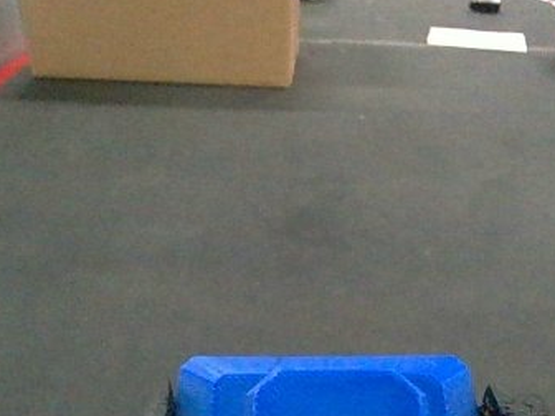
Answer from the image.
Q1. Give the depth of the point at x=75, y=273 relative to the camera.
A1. Roughly 63.3 centimeters.

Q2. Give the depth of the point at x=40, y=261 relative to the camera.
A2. Roughly 65.1 centimeters.

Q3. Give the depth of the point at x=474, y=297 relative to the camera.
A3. Roughly 60.7 centimeters.

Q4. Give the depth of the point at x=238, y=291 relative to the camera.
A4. Roughly 60.7 centimeters.

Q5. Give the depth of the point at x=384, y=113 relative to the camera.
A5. Roughly 107.0 centimeters.

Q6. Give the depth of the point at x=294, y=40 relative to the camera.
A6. Roughly 123.1 centimeters.

